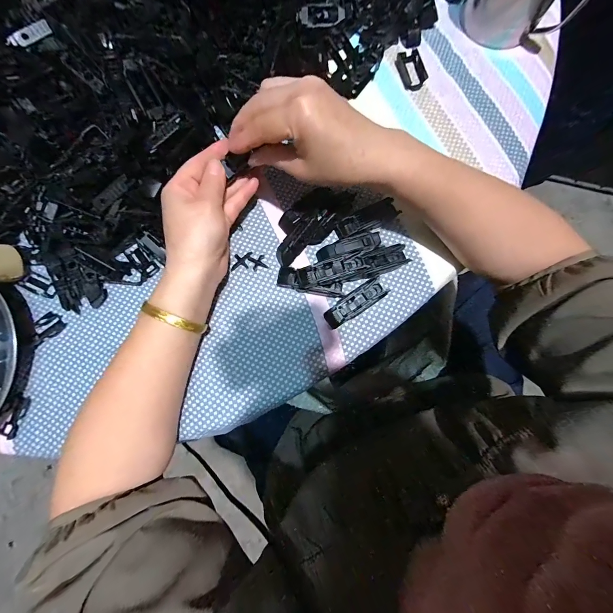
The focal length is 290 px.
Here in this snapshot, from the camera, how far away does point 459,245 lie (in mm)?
271

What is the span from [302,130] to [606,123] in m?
1.420

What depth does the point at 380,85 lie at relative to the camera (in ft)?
1.113

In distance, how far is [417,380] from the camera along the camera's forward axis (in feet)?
1.646

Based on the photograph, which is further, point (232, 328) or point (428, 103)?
point (428, 103)

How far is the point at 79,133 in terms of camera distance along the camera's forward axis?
0.276 metres

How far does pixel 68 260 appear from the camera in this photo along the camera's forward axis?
0.292m

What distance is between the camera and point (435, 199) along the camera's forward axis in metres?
0.239

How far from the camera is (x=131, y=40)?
0.270 m

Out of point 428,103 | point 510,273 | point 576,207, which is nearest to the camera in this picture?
point 510,273

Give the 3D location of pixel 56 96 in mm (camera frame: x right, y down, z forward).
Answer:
(-240, -202, 282)

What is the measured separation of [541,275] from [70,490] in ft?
1.391

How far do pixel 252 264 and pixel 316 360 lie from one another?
0.387ft

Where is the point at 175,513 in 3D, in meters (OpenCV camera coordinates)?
(-0.101, 0.159, 0.225)

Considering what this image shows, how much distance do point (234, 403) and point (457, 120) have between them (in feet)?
1.267

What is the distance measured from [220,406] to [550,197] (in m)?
1.582

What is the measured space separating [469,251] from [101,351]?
369 millimetres

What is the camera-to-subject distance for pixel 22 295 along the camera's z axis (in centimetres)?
30.3

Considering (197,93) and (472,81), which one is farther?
(472,81)

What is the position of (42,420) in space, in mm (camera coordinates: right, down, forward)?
(-258, 111, 287)

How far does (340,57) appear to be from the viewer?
1.071 ft

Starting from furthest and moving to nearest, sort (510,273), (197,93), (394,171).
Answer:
(197,93) > (510,273) > (394,171)

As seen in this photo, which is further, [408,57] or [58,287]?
[408,57]
